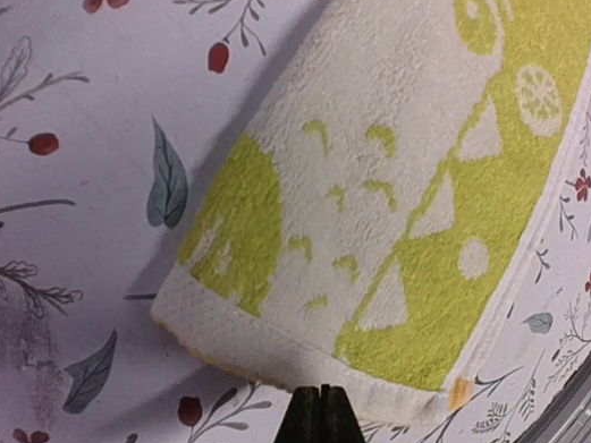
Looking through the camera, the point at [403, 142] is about 10.8 cm away.
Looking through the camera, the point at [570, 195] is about 15.4 cm away.
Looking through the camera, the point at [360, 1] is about 9.7 cm away.
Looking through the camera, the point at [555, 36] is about 12.7 cm away.
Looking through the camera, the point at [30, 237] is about 8.2 cm away.
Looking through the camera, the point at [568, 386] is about 19.3 cm away.
